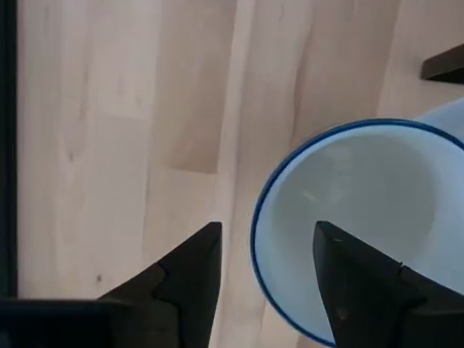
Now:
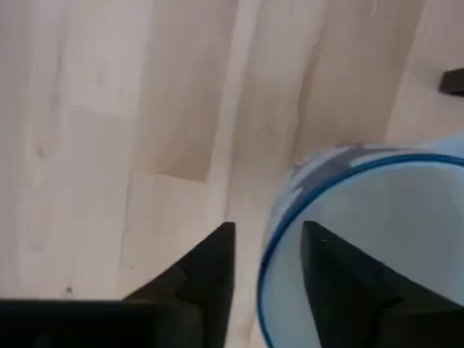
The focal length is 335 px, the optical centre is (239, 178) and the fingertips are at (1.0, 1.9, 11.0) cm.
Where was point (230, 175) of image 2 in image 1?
[237, 166]
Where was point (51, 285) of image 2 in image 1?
[84, 275]
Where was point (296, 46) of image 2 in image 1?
[289, 48]
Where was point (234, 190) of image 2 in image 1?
[240, 180]
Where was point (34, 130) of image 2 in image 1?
[66, 136]
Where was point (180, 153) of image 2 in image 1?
[190, 150]
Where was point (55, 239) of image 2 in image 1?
[85, 233]
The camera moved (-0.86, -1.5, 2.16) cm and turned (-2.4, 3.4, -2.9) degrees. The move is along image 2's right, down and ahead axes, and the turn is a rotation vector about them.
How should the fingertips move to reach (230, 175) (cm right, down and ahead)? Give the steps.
Match in image 1: (237, 166)
Lens distortion: small
Without the rotation = (237, 166) rotated by (2.4, -3.4, 2.9) degrees = (218, 151)
Shift in y = 151 - 175 = -24 px
Pixels from centre = 151 - 178 = -27 px
Depth = (focal length × move down - pixels from centre × move ahead) / shift = (335 × (-1.5) - (-27) × 2.16) / (-24) = (-502.5 - (-58.32)) / (-24) = -444.18 / (-24) = 18.5 cm
Right of the camera = (x - centre x) × depth / focal length = (230 - 239) × 18.5 / 335 = -0.5 cm
Down from the camera = (y - centre y) × depth / focal length = (175 - 178) × 18.5 / 335 = -0.2 cm
From the fingertips = (right, down, depth) - fingertips = (-0.5, -0.2, 18.5) - (1.0, 1.9, 11.0) = (-1.5, -2.1, 7.5) cm
Between the fingers? no
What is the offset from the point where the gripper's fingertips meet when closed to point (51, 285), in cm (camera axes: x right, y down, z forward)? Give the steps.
Match in image 1: (84, 275)
Lens distortion: small
Without the rotation = (84, 275) rotated by (2.4, -3.4, 2.9) degrees = (57, 254)
Shift in y = 254 - 285 = -31 px
Pixels from centre = 254 - 178 = 76 px
Depth = (focal length × move down - pixels from centre × move ahead) / shift = (335 × (-1.5) - 76 × 2.16) / (-31) = (-502.5 - 164.16) / (-31) = -666.66 / (-31) = 21.5 cm
Right of the camera = (x - centre x) × depth / focal length = (51 - 239) × 21.5 / 335 = -12.1 cm
Down from the camera = (y - centre y) × depth / focal length = (285 - 178) × 21.5 / 335 = 6.9 cm
From the fingertips = (right, down, depth) - fingertips = (-12.1, 6.9, 21.5) - (1.0, 1.9, 11.0) = (-13.1, 5.0, 10.5) cm
Between the fingers? no
